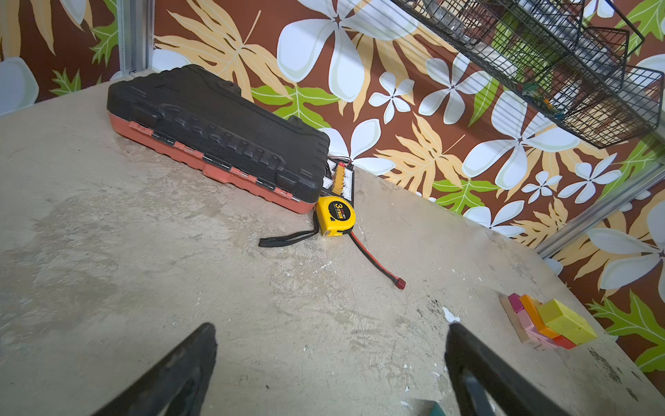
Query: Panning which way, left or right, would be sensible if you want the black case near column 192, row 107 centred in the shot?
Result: left
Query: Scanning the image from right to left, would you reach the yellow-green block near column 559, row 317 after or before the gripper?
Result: before
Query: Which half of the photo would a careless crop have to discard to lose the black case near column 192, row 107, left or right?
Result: left
